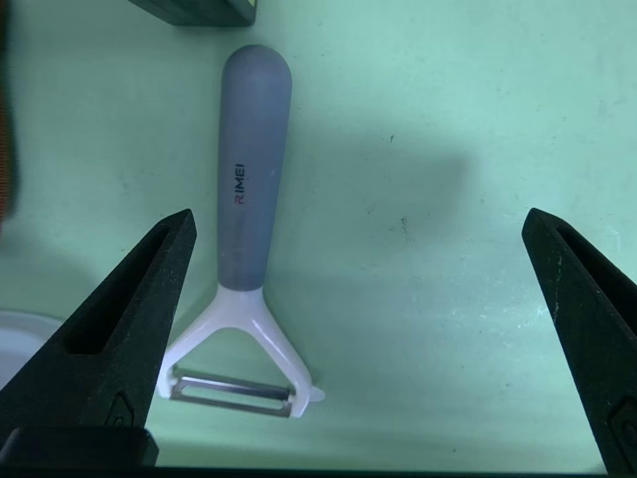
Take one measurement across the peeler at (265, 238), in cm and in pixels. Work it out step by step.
Physical size ≈ 13.9 cm
Endpoints: (237, 410), (291, 79)
Size in the image = √((291 − 237)² + (410 − 79)²) = 335 px
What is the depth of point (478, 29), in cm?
15.2
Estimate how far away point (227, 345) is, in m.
0.186
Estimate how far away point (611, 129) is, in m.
0.155
